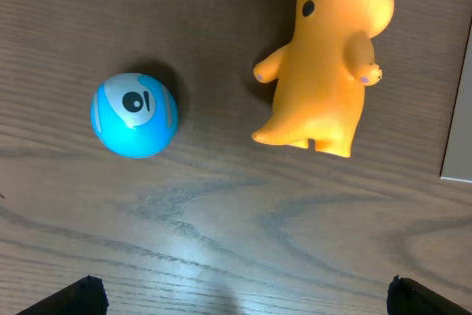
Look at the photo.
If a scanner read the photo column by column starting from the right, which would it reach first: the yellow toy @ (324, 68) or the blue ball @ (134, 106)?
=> the yellow toy
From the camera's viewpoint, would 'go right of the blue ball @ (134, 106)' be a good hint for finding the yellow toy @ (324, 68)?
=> yes
